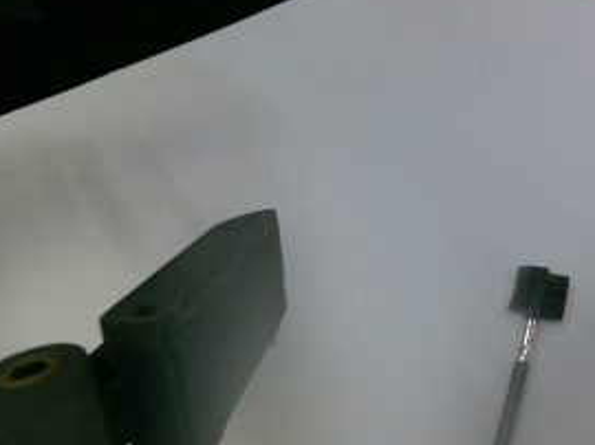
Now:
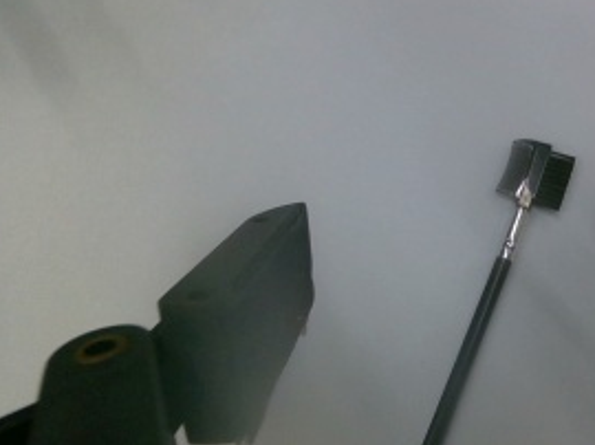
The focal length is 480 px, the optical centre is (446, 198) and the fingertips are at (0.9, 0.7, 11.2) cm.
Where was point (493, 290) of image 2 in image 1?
[516, 388]
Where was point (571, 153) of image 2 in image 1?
[565, 273]
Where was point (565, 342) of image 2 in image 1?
[585, 431]
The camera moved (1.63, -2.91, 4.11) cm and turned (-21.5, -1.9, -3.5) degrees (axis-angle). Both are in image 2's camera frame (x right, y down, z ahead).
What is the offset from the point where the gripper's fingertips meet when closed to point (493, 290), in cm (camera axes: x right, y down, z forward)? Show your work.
Same point in image 1: (516, 388)
Lens distortion: small
With the camera's turn undone = (516, 388) rotated by (21.5, 1.9, 3.5) degrees = (521, 203)
Disparity in y = 203 - 290 = -87 px
Pixels from centre = 203 - 198 = 5 px
Depth = (focal length * move down - pixels from centre * move ahead) / disparity = (480 * (-2.91) - 5 * 4.11) / (-87) = (-1396.8 - 20.55) / (-87) = -1417.35 / (-87) = 16.3 cm
Right of the camera = (x - centre x) * depth / focal length = (493 - 446) * 16.3 / 480 = 1.6 cm
Down from the camera = (y - centre y) * depth / focal length = (290 - 198) * 16.3 / 480 = 3.1 cm
From the fingertips = (right, down, depth) - fingertips = (1.6, 3.1, 16.3) - (0.9, 0.7, 11.2) = (0.7, 2.4, 5.1) cm
If I closed now, would that point be between the fingertips? no
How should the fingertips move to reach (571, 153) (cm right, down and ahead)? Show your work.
Same point in image 1: (565, 273)
Lens distortion: small
With the camera's turn undone = (565, 273) rotated by (21.5, 1.9, 3.5) degrees = (584, 98)
Disparity in y = 98 - 153 = -55 px
Pixels from centre = 98 - 198 = -100 px
Depth = (focal length * move down - pixels from centre * move ahead) / disparity = (480 * (-2.91) - (-100) * 4.11) / (-55) = (-1396.8 - (-411)) / (-55) = -985.8 / (-55) = 17.9 cm
Right of the camera = (x - centre x) * depth / focal length = (571 - 446) * 17.9 / 480 = 4.7 cm
Down from the camera = (y - centre y) * depth / focal length = (153 - 198) * 17.9 / 480 = -1.7 cm
From the fingertips = (right, down, depth) - fingertips = (4.7, -1.7, 17.9) - (0.9, 0.7, 11.2) = (3.8, -2.4, 6.7) cm
If I closed now, would that point be between the fingertips? no
